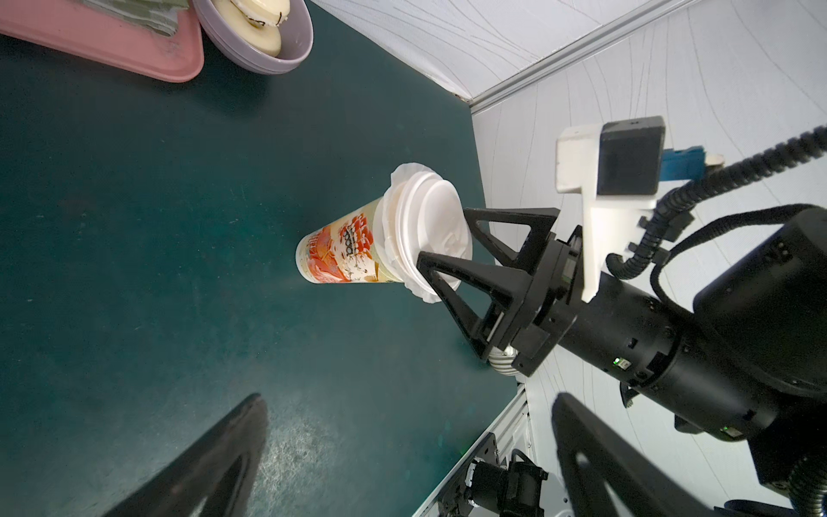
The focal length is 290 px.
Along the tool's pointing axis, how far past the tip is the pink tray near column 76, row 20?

About 21.6 cm along the axis.

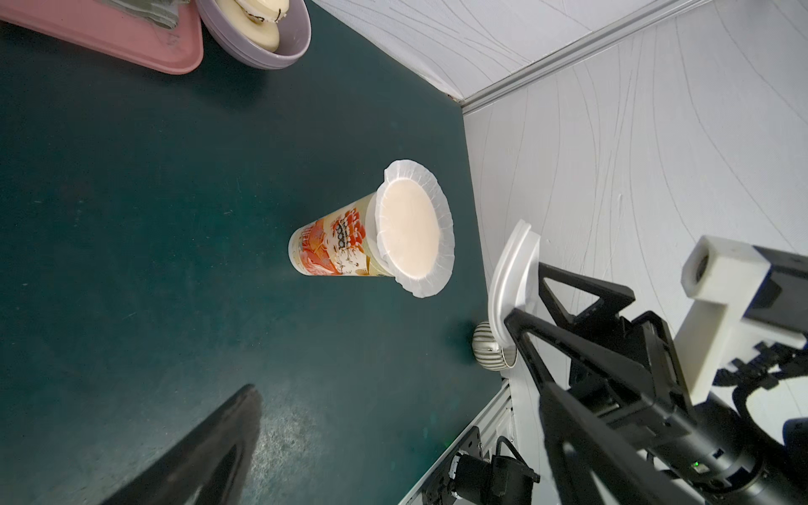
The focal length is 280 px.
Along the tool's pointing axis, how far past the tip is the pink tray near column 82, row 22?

About 21.5 cm along the axis.

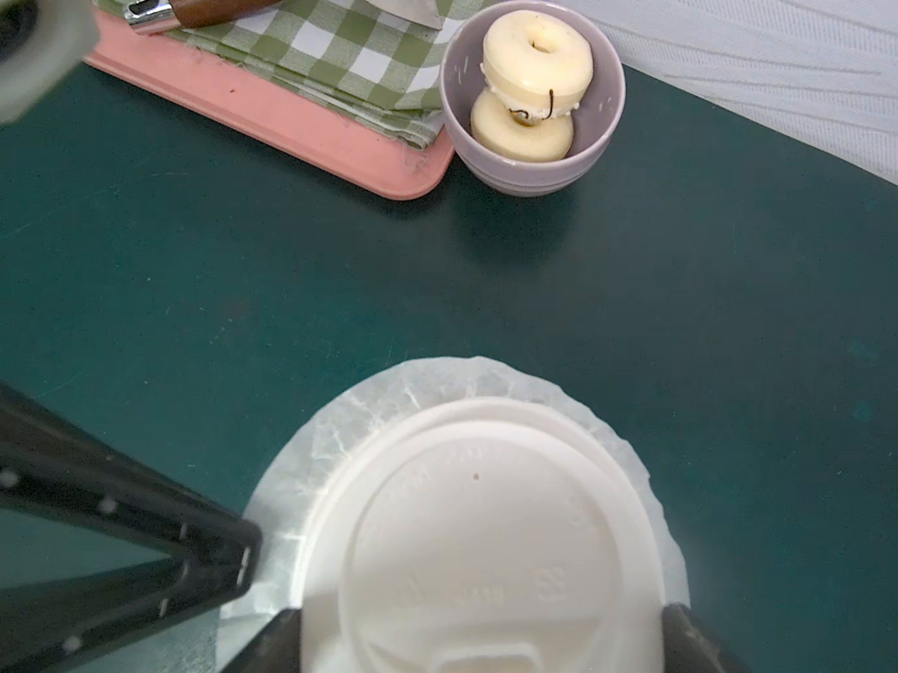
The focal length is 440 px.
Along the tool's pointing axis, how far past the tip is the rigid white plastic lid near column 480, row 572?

About 1.1 cm along the axis.

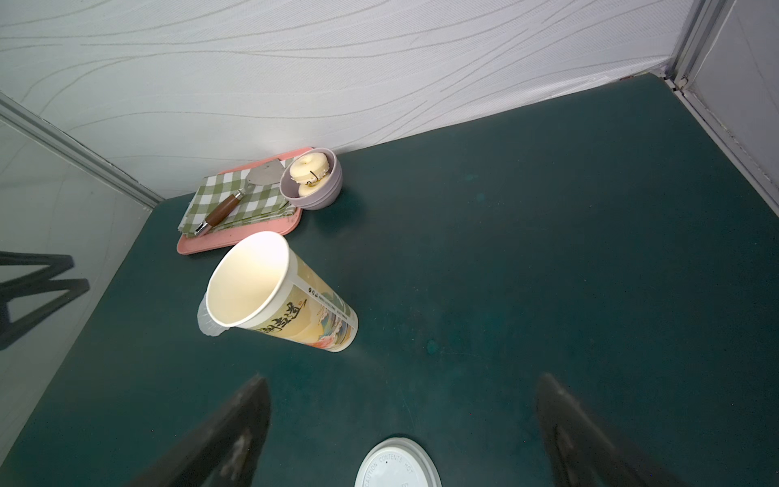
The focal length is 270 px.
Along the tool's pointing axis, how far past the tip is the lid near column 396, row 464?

About 9.4 cm along the axis.

